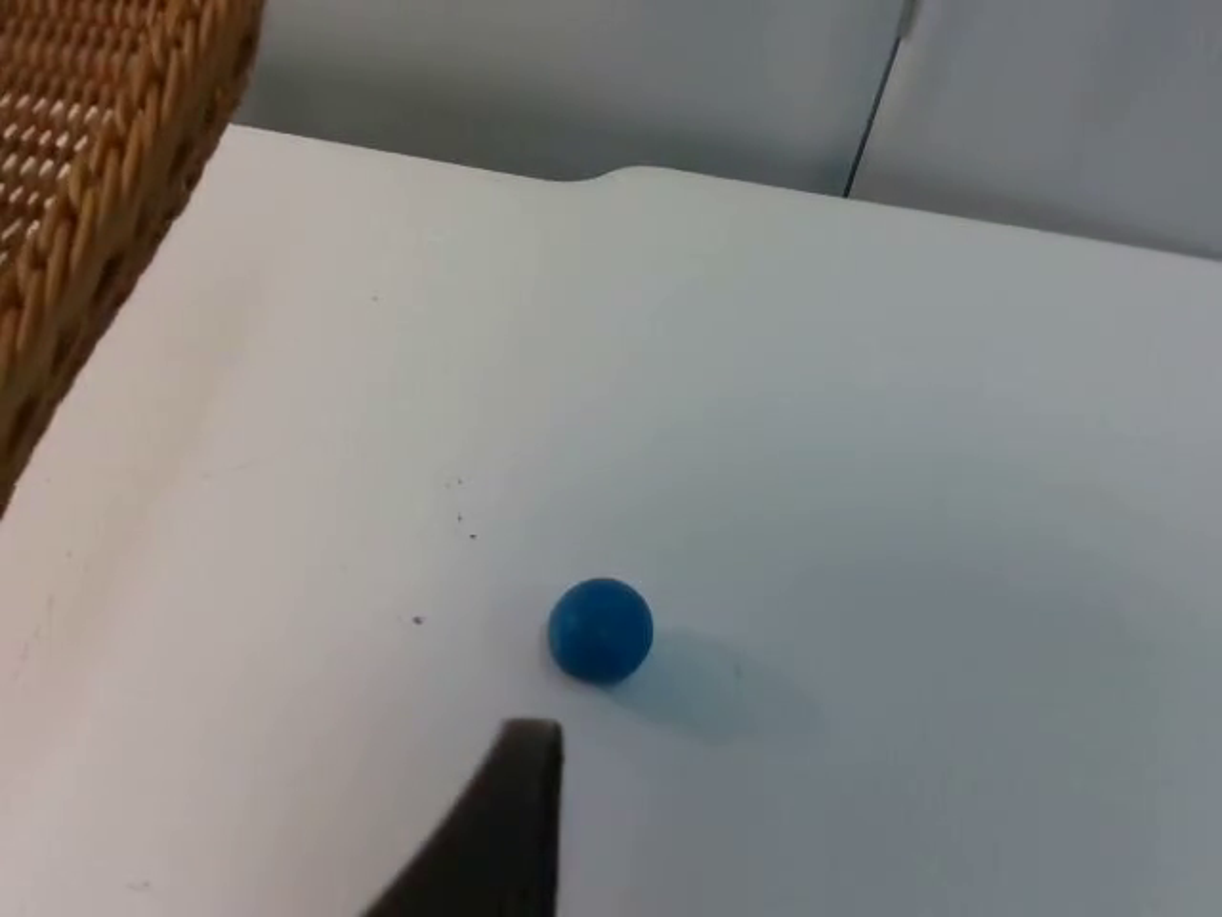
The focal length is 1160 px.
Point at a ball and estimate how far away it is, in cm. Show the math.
Position in the image: (600, 625)
Opposite edges: (548, 632), (652, 632)
Apparent size = 652 - 548 = 104 px
Actual size ≈ 4.2 cm
Depth = focal length × actual size / apparent size = 1160 × 4.2 / 104 = 46.8 cm
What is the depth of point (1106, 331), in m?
0.654
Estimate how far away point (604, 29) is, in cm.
66.2
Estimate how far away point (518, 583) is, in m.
0.513
